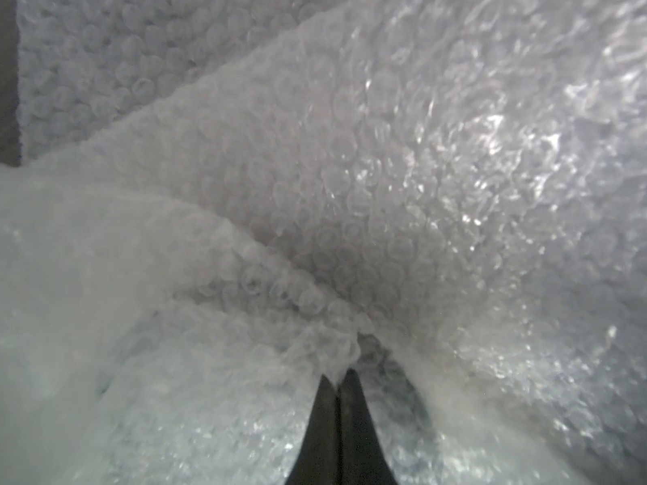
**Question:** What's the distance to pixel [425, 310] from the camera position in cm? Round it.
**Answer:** I'd say 10 centimeters.

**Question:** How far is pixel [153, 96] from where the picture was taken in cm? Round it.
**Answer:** Estimated at 11 centimeters.

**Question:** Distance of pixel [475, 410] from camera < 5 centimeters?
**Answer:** no

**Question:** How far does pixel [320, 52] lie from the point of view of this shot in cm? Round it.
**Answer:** It's 9 centimeters away.

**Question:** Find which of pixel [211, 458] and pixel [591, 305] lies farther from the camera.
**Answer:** Pixel [211, 458].

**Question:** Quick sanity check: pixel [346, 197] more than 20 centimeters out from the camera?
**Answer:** no

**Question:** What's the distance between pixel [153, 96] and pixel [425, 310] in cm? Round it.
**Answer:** I'd say 13 centimeters.

